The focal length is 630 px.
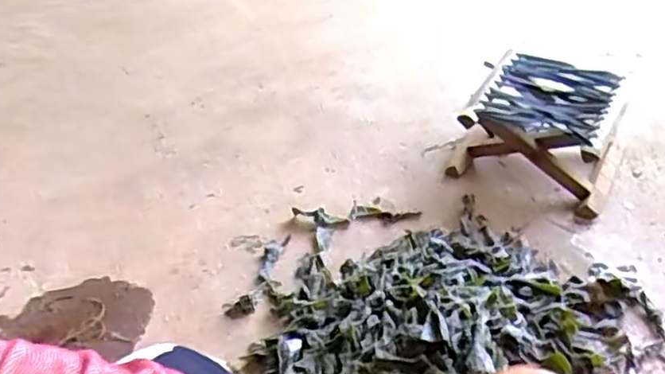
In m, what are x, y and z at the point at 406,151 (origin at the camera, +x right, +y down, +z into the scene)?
(0.138, -0.067, 1.175)

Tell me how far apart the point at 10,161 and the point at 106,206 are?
247mm

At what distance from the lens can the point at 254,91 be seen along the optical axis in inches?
52.38

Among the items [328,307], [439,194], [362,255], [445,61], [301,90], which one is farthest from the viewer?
[445,61]

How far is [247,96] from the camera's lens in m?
1.315

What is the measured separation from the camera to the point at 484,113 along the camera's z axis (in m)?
1.017

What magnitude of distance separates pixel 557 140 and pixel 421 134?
31.8 centimetres

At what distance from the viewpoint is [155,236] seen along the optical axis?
100.5cm

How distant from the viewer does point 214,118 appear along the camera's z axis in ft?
4.026

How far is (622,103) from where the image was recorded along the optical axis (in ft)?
3.368

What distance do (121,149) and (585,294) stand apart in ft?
2.686

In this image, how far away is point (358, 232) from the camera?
3.222ft

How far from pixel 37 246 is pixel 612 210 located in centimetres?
92.8

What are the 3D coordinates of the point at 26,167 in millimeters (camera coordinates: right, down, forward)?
(-558, -36, 1145)

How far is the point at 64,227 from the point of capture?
1.051 metres

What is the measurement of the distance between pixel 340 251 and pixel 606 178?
49.3cm

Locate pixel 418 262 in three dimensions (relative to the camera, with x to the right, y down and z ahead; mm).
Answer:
(121, 106, 877)

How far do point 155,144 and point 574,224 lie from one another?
76.3 cm

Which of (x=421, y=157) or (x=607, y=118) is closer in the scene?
(x=607, y=118)

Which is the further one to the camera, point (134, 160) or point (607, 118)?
point (134, 160)

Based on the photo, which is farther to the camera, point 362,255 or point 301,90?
point 301,90

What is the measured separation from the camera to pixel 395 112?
49.20 inches

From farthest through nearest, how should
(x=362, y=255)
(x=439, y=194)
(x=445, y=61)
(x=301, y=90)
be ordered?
(x=445, y=61) → (x=301, y=90) → (x=439, y=194) → (x=362, y=255)
